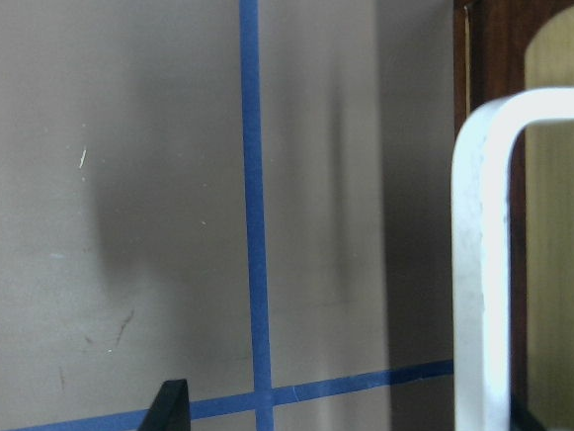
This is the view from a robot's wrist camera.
Query: How far off is pixel column 368, row 251 from whoever took this picture? Reply in plain English.
Result: About 27.2 cm from the camera.
Query: Find the real distance, not the image one, between pixel column 99, row 266 and pixel column 375, row 266. Reply in plain English.
Result: Somewhere around 15.4 cm.
Query: Estimate the distance between the camera and pixel column 566, row 36. Reply in plain English.
Result: Around 15.6 cm.
Query: Find the depth of pixel column 375, row 266. Reply in plain English.
Result: About 27.4 cm.
Query: From this vantage point, how far off is pixel column 290, row 150? Reply in plain English.
Result: It's roughly 25.4 cm from the lens.
Query: What is the depth value of pixel column 287, row 428? Reply in plain English.
Result: It's roughly 26.2 cm from the lens.
